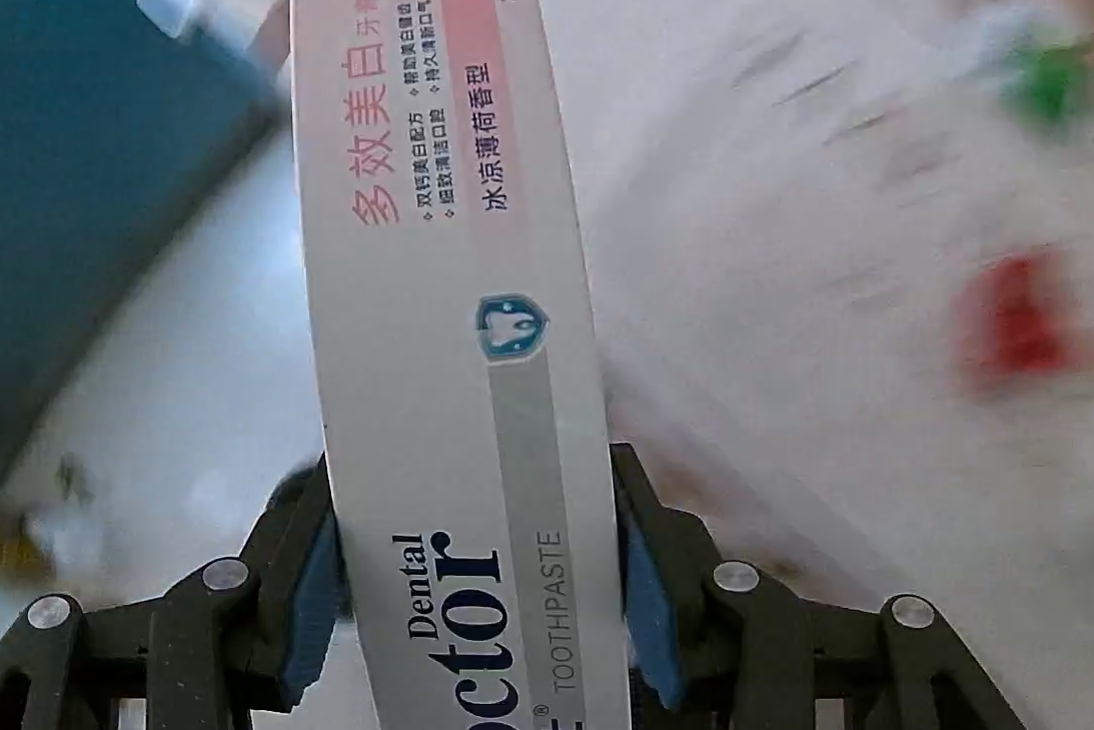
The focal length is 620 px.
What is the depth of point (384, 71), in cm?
9.7
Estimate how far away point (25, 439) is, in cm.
120.3
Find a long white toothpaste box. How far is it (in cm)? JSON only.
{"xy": [452, 329], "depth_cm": 9.4}
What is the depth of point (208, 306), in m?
1.159
